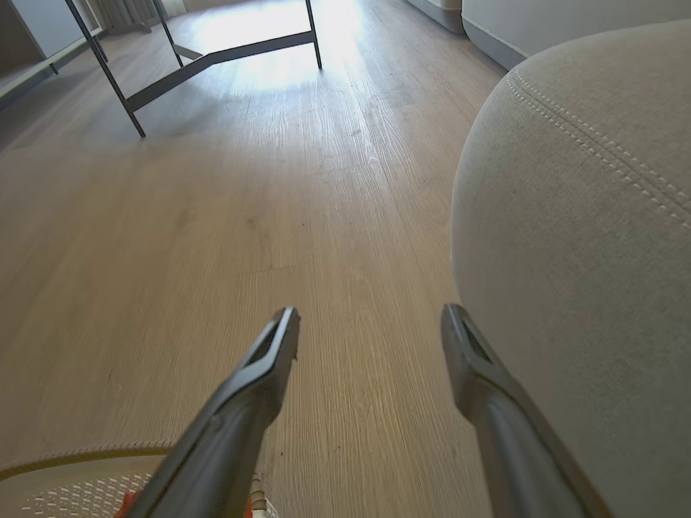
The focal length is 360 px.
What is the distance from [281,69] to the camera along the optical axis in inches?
56.20

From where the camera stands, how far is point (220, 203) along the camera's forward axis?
2.715 ft

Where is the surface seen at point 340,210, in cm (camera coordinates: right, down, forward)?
(-0.9, -10.0, 73.3)

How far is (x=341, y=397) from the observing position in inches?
18.12

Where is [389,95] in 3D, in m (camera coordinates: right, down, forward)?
(0.137, -0.505, 1.081)

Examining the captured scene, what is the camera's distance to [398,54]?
1331mm

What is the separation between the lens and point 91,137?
1267 mm

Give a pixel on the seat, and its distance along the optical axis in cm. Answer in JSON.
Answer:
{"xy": [625, 251], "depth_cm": 15.4}

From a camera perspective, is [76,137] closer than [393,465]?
No

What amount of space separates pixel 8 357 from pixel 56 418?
201mm

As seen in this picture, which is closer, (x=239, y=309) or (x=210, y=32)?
(x=239, y=309)

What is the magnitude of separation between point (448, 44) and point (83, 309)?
1408mm

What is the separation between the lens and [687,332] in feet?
0.417

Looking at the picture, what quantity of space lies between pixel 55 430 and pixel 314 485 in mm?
385

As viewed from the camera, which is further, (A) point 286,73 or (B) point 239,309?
(A) point 286,73

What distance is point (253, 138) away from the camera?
3.399 ft

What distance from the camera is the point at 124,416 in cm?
50.0

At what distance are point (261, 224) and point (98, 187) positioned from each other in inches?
22.42
